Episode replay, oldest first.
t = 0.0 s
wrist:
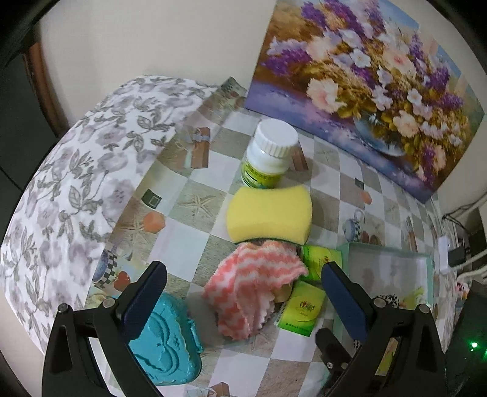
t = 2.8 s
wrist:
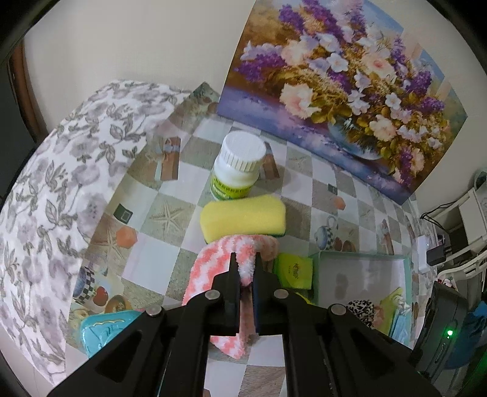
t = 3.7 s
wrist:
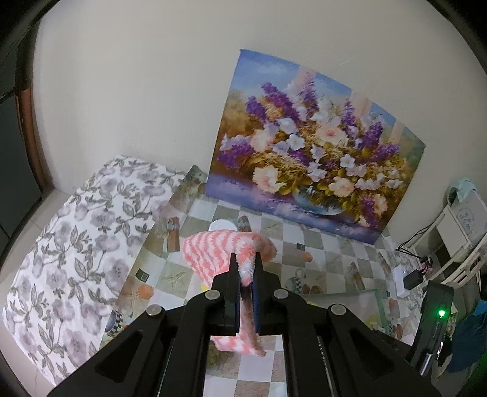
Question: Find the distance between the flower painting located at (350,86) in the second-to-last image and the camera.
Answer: Close to 26 cm.

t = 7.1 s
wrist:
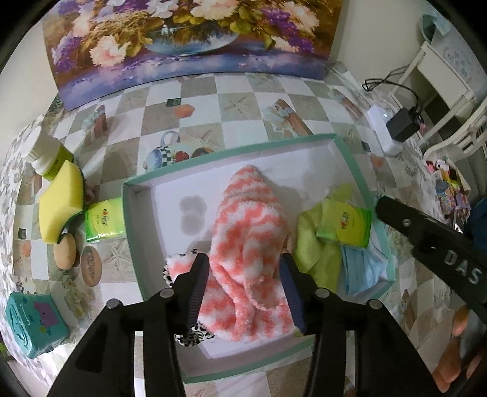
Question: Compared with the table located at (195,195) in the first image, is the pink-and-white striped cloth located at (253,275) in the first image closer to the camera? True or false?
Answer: True.

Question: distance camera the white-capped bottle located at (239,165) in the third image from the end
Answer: Roughly 20 cm.

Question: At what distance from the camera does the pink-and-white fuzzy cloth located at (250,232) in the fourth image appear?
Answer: Roughly 15 cm from the viewpoint.

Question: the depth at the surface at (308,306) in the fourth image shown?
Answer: The camera is 7 cm from the surface at (308,306) in the fourth image shown.

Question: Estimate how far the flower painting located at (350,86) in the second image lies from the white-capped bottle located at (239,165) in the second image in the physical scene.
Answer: Estimated: 30 cm.

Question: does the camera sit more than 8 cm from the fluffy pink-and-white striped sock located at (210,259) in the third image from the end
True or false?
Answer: True.

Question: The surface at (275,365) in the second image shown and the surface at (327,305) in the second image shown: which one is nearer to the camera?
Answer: The surface at (275,365) in the second image shown sits closer.

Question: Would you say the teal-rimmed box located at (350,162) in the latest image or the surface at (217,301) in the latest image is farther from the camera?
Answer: Farther: the teal-rimmed box located at (350,162) in the latest image

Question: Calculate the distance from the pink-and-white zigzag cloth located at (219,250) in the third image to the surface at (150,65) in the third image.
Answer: I get 57 cm.

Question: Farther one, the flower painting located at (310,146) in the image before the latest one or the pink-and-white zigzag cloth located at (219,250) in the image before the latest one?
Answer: The flower painting lies farther out.

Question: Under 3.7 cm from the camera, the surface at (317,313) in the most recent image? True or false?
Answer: False.

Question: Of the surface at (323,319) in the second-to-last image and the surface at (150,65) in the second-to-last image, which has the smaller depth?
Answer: The surface at (323,319) in the second-to-last image is the nearer one.

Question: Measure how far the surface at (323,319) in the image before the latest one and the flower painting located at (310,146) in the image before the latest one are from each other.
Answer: Somewhere around 42 cm.

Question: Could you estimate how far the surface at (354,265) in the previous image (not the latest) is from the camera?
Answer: Depth: 45 cm.

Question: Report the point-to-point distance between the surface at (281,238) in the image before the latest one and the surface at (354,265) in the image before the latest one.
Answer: roughly 24 cm

